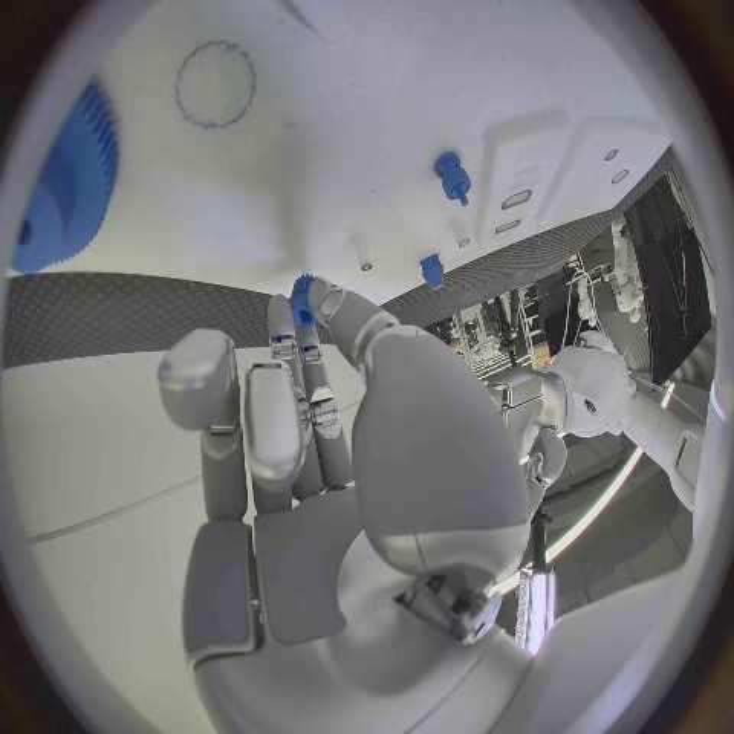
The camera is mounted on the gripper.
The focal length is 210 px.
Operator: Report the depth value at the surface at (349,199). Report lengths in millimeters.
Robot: ~92 millimeters.
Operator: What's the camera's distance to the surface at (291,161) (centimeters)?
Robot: ~6.2 centimeters.
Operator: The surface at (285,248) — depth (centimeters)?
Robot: ~10.9 centimeters.
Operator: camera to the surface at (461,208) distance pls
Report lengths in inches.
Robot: ~4.6 inches.
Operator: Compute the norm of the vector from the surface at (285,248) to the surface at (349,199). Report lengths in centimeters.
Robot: ~4.4 centimeters.
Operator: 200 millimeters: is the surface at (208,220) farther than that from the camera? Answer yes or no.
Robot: No.
